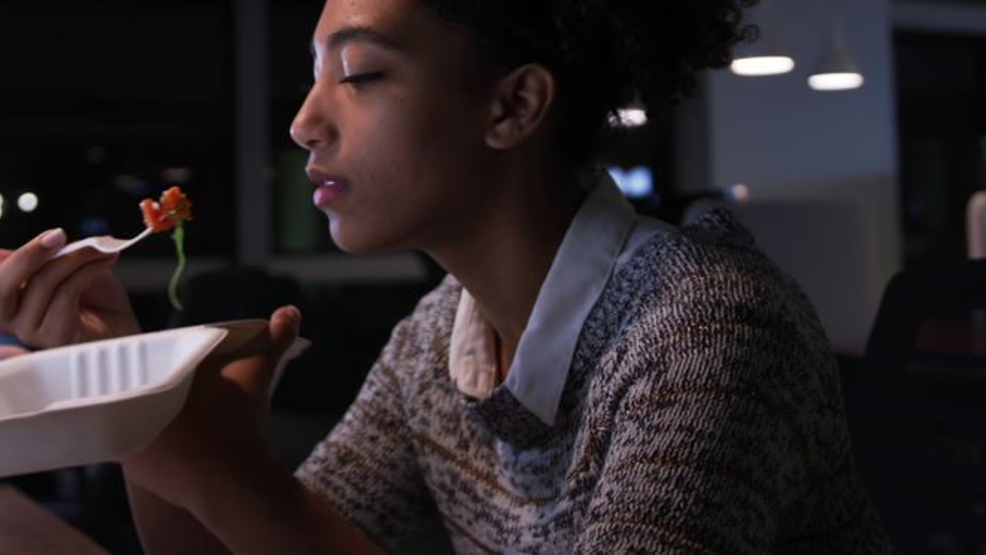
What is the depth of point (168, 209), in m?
1.026
